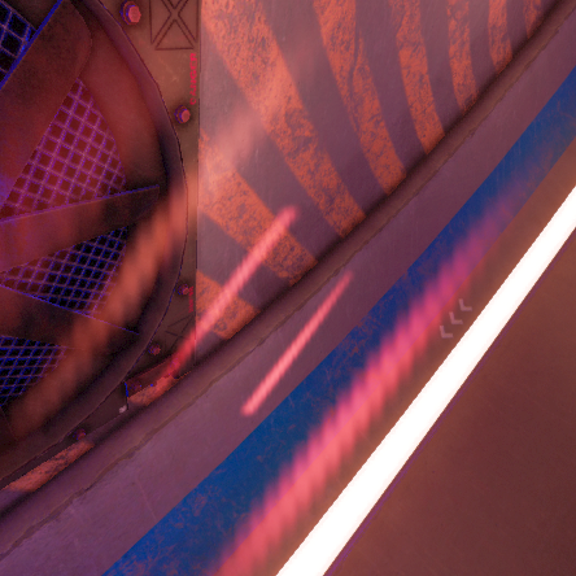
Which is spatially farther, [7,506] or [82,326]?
[7,506]

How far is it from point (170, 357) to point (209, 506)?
372cm

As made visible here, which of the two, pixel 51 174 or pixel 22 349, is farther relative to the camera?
pixel 22 349

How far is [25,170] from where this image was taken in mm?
3729

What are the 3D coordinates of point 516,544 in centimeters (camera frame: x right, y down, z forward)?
(469, 529, 834)

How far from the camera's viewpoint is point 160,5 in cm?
344

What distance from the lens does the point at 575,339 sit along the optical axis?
1124 centimetres

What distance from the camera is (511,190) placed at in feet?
43.0

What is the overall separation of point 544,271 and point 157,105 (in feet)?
41.2

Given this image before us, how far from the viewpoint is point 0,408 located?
14.2 feet

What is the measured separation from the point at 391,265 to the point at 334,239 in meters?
1.83

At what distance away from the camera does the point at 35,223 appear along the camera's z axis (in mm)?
3809

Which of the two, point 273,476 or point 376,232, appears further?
point 376,232

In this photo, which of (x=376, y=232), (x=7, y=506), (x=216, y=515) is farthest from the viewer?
(x=376, y=232)

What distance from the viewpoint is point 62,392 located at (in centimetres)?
508

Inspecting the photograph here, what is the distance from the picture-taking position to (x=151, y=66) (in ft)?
11.8

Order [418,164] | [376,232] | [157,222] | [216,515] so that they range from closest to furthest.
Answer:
[157,222], [216,515], [376,232], [418,164]

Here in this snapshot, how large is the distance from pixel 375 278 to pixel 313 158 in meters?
3.42

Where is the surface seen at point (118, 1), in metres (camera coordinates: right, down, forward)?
(-1.25, -2.08, 3.19)

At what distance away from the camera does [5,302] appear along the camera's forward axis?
12.2 ft

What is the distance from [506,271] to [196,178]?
10.5 metres

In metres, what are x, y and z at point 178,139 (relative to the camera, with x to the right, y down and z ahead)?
(-1.08, -1.43, 4.15)

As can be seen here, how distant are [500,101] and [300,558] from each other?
41.1 feet
